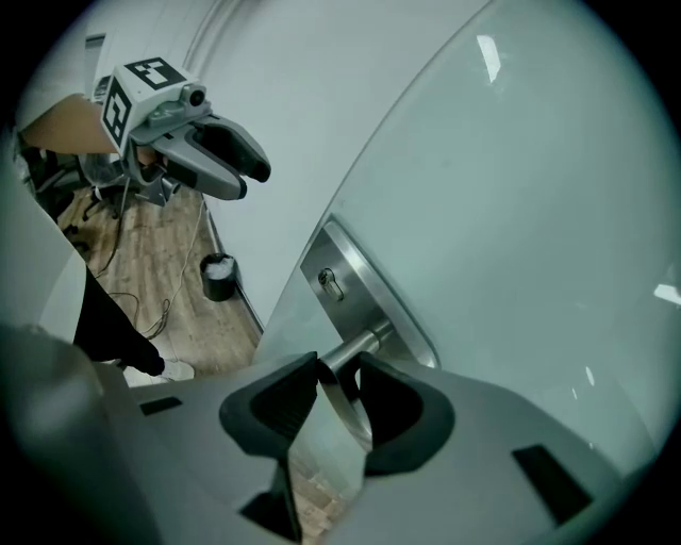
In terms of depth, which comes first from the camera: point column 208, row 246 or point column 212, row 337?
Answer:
point column 212, row 337
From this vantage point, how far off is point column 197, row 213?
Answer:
1164 mm
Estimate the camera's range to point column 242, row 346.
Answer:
812 mm
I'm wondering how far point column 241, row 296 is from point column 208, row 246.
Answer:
554 mm
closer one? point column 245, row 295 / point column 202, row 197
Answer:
point column 245, row 295
